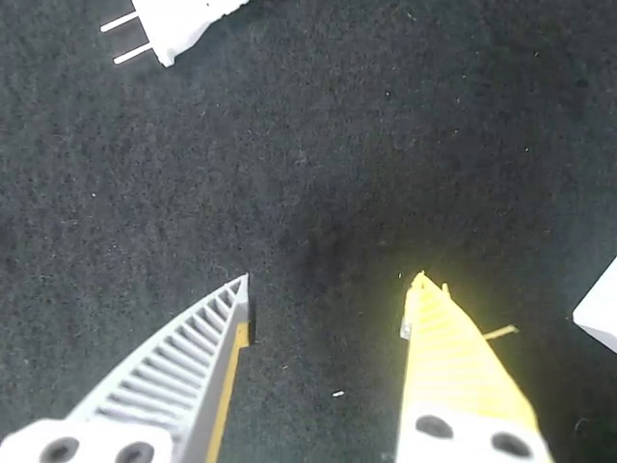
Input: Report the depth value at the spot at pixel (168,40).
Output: I'd say 16.0 centimeters.
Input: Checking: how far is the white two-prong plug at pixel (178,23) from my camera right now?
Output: The white two-prong plug at pixel (178,23) sits about 15.9 centimeters away.
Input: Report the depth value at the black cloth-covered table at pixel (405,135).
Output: 16.3 centimeters or so.
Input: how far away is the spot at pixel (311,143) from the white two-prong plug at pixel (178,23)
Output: About 6.4 centimeters.
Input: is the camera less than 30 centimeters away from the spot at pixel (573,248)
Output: yes
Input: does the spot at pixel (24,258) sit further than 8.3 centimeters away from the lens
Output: yes
